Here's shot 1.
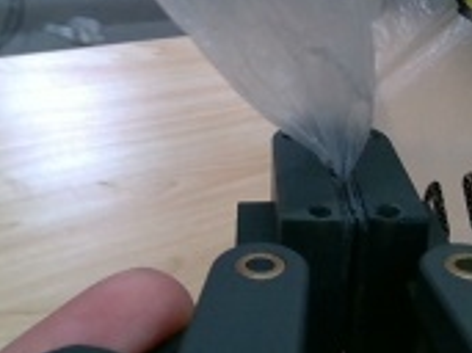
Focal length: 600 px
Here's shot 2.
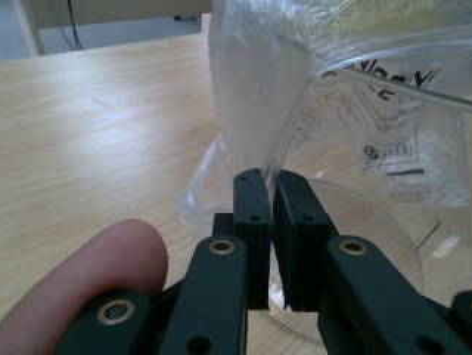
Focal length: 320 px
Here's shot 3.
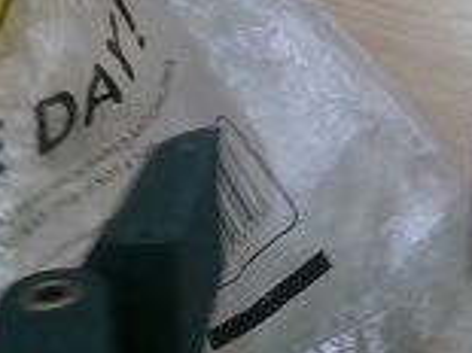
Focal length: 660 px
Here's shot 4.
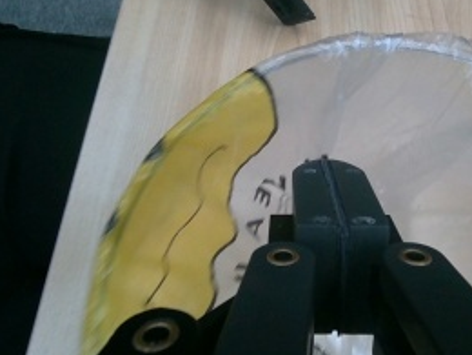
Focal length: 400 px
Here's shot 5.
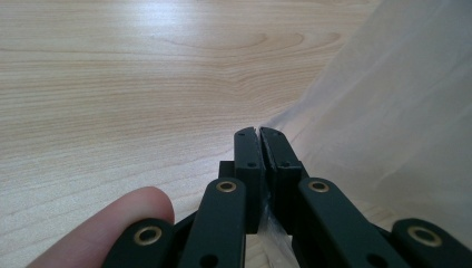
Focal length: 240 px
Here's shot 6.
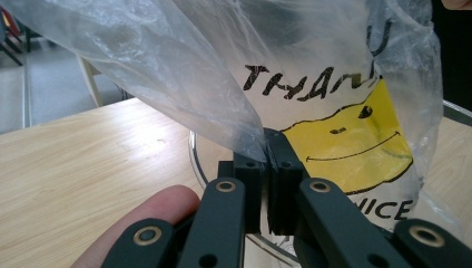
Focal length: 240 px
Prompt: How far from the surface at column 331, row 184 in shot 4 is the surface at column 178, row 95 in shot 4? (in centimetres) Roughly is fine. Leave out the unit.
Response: 20

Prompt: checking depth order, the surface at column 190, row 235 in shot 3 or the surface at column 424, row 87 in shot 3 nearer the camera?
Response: surface at column 190, row 235 in shot 3

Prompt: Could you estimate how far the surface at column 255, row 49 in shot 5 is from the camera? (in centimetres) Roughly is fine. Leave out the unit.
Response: 20

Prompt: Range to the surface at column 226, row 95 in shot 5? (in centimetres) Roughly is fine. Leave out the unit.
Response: 17

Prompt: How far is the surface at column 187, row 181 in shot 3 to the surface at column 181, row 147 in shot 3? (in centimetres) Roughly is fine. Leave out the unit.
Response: 1

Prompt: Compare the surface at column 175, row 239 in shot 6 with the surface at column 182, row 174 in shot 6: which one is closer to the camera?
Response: surface at column 175, row 239 in shot 6

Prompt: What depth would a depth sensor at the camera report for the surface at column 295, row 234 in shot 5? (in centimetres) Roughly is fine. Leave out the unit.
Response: 8

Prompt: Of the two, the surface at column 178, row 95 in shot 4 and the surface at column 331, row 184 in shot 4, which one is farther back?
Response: surface at column 178, row 95 in shot 4

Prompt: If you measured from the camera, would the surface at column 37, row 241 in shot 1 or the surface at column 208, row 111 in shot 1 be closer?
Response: surface at column 37, row 241 in shot 1

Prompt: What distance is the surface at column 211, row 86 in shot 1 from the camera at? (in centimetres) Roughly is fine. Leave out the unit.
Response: 49

